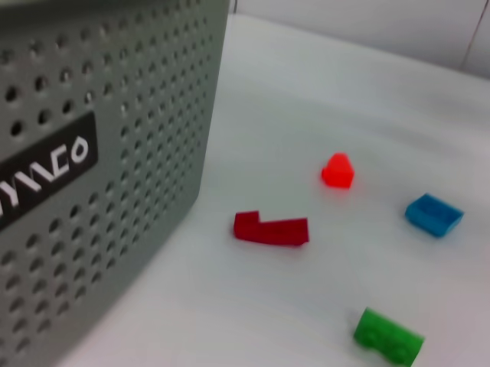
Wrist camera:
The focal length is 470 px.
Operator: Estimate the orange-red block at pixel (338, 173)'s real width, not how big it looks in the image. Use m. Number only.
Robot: 0.024
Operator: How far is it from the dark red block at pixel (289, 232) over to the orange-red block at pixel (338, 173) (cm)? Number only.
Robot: 9.6
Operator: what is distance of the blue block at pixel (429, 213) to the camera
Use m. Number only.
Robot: 0.342
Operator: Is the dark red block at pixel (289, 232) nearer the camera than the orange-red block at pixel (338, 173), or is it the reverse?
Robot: dark red block
